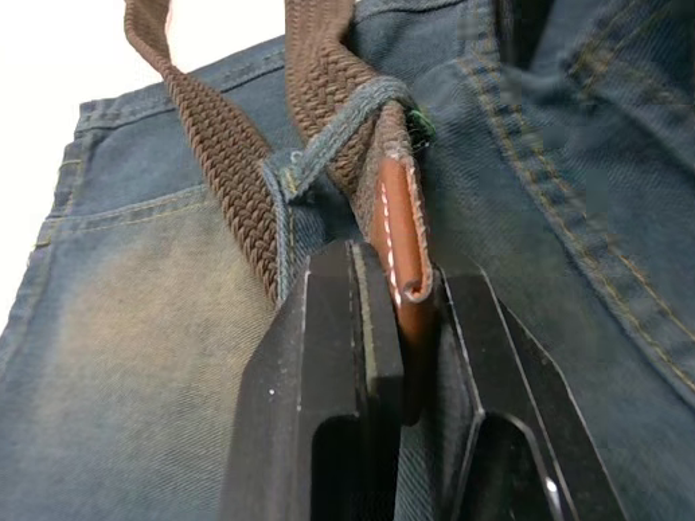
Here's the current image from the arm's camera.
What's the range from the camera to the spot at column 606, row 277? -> around 11.4 cm
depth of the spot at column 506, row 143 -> around 13.4 cm
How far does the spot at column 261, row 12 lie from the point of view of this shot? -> around 25.2 cm
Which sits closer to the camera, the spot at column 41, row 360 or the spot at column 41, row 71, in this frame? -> the spot at column 41, row 360
